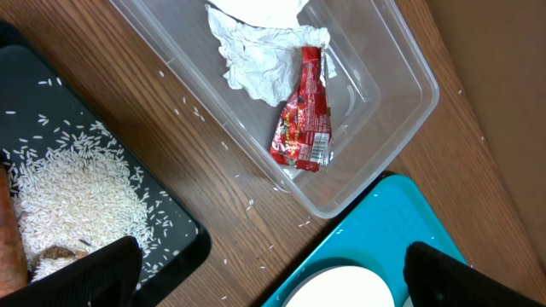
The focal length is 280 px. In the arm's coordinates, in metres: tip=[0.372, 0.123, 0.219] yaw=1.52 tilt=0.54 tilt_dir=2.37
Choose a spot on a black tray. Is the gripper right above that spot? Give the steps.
Black tray: pixel (31, 98)
Where the gripper would land: (197, 173)
Error right in the image: about -0.144 m
Error up in the image: about 0.073 m
Image right, in the arm's axes = (cos(yaw), sin(yaw)) = (cos(1.52), sin(1.52)) = (0.051, 0.999)
Image up, in the arm's axes = (-sin(yaw), cos(yaw)) = (-0.999, 0.051)
Move = error right * image right + error up * image up = -0.144 * (0.051, 0.999) + 0.073 * (-0.999, 0.051) = (-0.080, -0.140) m
Target = tip + move = (0.372, 0.123) + (-0.080, -0.140) = (0.292, -0.017) m
Distance to move = sqrt((-0.080)^2 + (-0.140)^2) = 0.161 m
Lined up (within 0.02 m)? 0.161 >= 0.02, so no
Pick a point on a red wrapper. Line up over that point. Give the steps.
Red wrapper: pixel (300, 146)
Where the gripper would land: (197, 173)
Error right in the image: about 0.111 m
Error up in the image: about 0.030 m
Image right, in the arm's axes = (cos(yaw), sin(yaw)) = (cos(1.52), sin(1.52)) = (0.051, 0.999)
Image up, in the arm's axes = (-sin(yaw), cos(yaw)) = (-0.999, 0.051)
Move = error right * image right + error up * image up = 0.111 * (0.051, 0.999) + 0.030 * (-0.999, 0.051) = (-0.024, 0.112) m
Target = tip + move = (0.372, 0.123) + (-0.024, 0.112) = (0.348, 0.235) m
Distance to move = sqrt((-0.024)^2 + 0.112^2) = 0.115 m
Already lined up (within 0.02 m)? 0.115 >= 0.02, so no
